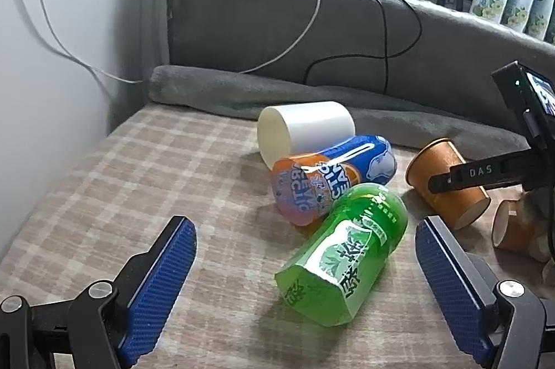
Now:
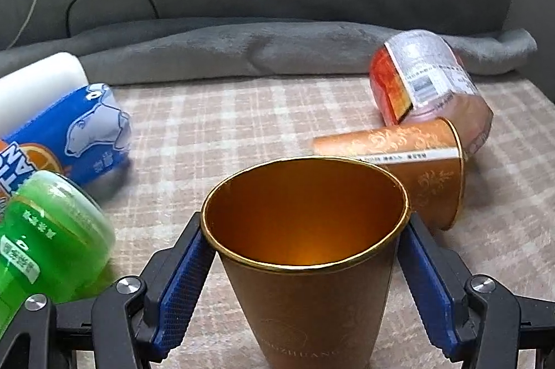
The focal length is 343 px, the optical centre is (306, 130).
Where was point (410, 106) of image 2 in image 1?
hidden
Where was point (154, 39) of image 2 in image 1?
[381, 108]
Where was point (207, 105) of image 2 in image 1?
hidden
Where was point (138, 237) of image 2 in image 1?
hidden
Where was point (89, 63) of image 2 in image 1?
hidden
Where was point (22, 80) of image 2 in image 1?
[315, 113]
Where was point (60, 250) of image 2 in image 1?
[395, 230]
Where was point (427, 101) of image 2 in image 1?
out of view
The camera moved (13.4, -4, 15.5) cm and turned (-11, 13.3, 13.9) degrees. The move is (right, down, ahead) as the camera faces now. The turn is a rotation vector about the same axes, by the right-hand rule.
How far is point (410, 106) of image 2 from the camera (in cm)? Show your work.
In image 1: hidden, so can't triangulate
Depth by eye ≈ 22.3 cm
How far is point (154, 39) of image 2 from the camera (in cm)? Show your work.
In image 1: (381, 108)
Lens distortion: too large to triangulate
Depth by eye ≈ 32.4 cm
